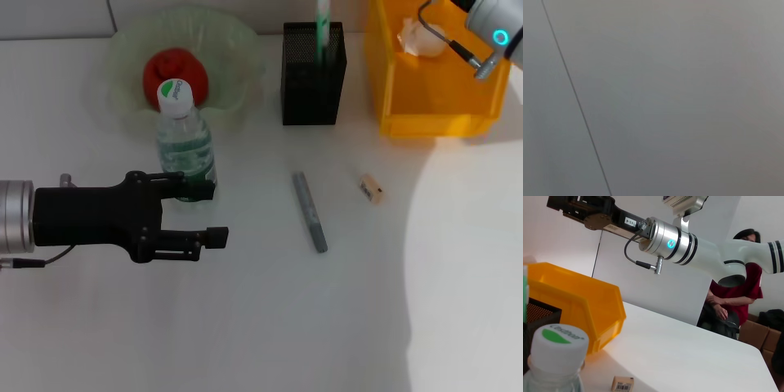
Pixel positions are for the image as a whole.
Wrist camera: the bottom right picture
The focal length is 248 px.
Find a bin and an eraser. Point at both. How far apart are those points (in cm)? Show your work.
Bin: at (584, 307), depth ≈ 41.2 cm
Eraser: at (623, 384), depth ≈ 39.3 cm
Offset across the image ≈ 13.8 cm
Depth offset = 41.2 - 39.3 = 1.9 cm
Distance = √(offset across the image² + depth offset²) = √(13.8² + 1.9²) = 13.9 cm
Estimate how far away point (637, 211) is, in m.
0.820
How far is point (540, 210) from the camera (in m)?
0.531
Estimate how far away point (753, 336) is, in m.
2.570
